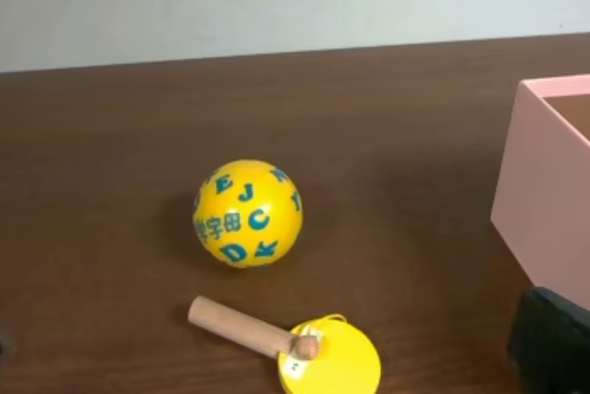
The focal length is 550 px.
what move, relative to the hand itself, reaches the wooden handle at (243, 327)
Answer: Left by 0.007m / down by 0.145m / forward by 0.136m.
